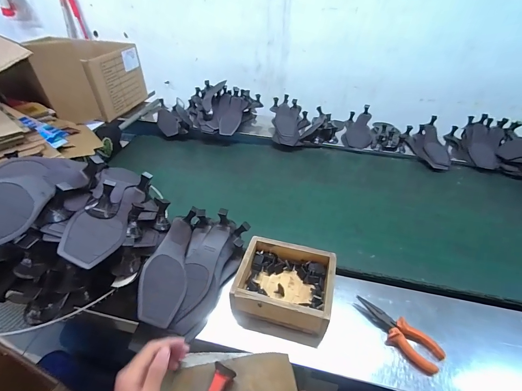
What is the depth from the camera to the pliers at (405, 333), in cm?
50.7
